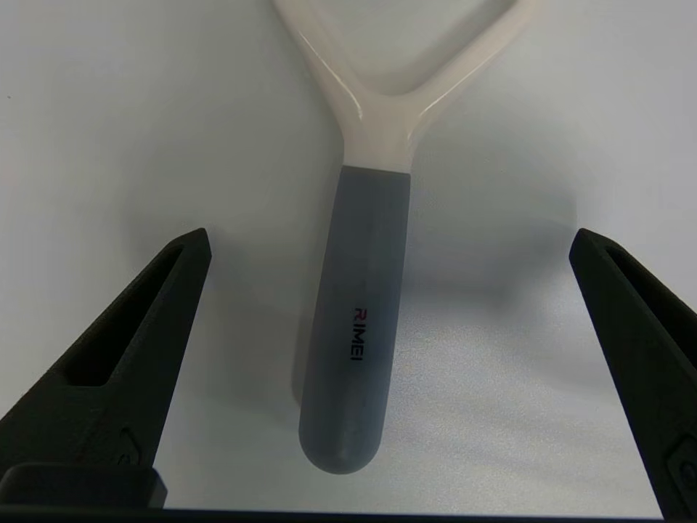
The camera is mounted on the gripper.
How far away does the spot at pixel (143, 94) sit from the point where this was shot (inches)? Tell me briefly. Looks like 4.8 inches.
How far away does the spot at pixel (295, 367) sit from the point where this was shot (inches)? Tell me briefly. Looks like 5.5 inches.
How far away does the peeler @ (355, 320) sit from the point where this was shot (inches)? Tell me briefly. Looks like 4.7 inches.
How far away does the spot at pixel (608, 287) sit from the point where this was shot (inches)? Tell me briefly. Looks like 4.1 inches.
